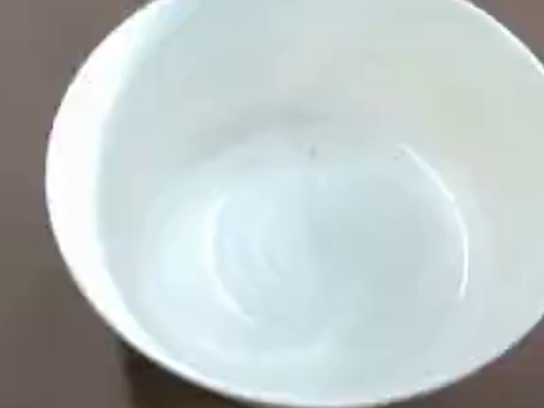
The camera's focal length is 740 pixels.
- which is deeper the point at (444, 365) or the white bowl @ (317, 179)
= white bowl @ (317, 179)
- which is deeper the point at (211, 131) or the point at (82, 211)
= point at (211, 131)
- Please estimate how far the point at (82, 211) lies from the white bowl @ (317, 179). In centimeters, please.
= 6.6
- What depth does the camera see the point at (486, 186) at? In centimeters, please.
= 18.5
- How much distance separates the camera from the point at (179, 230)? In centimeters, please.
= 18.9
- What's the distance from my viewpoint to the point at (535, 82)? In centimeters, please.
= 17.2
